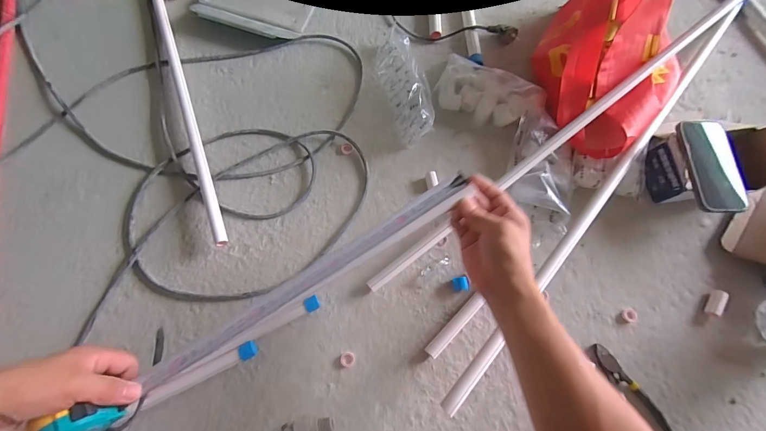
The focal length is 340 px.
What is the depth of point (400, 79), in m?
0.61
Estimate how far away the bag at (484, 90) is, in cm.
66.0
